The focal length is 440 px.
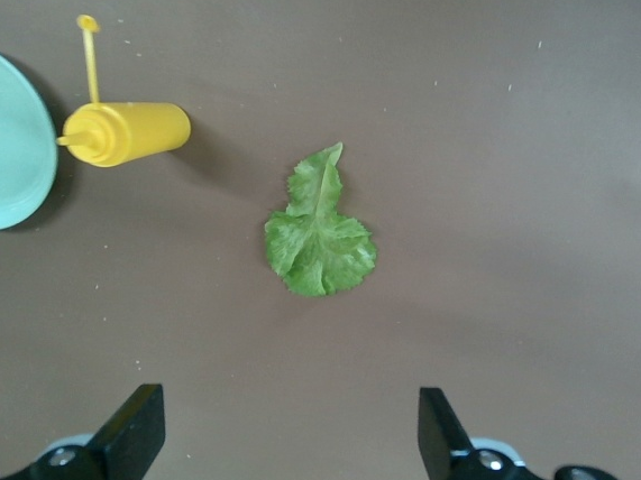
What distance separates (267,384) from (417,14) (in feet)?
1.47

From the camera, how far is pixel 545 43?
1.355ft

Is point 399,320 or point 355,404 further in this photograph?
point 355,404

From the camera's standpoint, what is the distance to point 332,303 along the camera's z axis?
507 mm

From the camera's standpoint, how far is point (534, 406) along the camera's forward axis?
0.53 meters

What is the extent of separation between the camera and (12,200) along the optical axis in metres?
0.49

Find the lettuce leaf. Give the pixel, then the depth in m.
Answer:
[318,229], 0.469 m

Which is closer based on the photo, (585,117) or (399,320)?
(585,117)

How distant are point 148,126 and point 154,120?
0.063ft

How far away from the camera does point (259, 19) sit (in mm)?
424

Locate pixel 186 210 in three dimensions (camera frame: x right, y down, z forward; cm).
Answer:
(-14.9, -3.3, 48.6)

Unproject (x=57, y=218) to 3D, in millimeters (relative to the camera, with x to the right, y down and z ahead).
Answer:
(-302, -25, 498)

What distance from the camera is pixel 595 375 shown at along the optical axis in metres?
0.51

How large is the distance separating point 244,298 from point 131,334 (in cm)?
15.3

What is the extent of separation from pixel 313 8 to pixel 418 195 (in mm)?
214

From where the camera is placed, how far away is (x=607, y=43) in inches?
16.12

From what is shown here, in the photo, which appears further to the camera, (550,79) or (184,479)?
(184,479)

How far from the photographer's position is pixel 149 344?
1.767ft

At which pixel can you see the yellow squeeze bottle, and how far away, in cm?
(129, 131), 33.2 cm
